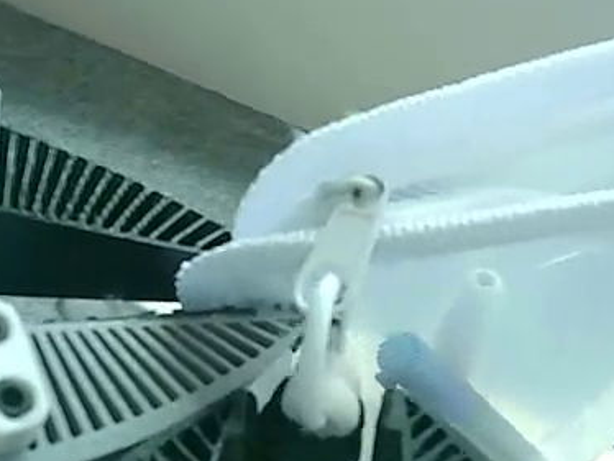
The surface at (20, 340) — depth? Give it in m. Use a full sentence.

From where the picture was taken, the surface at (20, 340) is about 0.087 m away.

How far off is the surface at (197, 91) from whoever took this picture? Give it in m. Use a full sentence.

From where the picture was taken, the surface at (197, 91) is about 0.557 m away.

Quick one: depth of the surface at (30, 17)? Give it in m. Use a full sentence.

The z-distance from the camera to the surface at (30, 17) is 0.599 m.

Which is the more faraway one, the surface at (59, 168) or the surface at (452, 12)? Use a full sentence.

As for the surface at (59, 168) and the surface at (452, 12), the farther away is the surface at (452, 12).

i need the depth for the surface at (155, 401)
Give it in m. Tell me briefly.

The depth of the surface at (155, 401) is 0.100 m.

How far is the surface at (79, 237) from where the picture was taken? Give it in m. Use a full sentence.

Measured from the camera, the surface at (79, 237) is 0.116 m away.

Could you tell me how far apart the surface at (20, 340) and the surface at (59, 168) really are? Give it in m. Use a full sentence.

Measured point to point, the surface at (20, 340) and the surface at (59, 168) are 0.040 m apart.

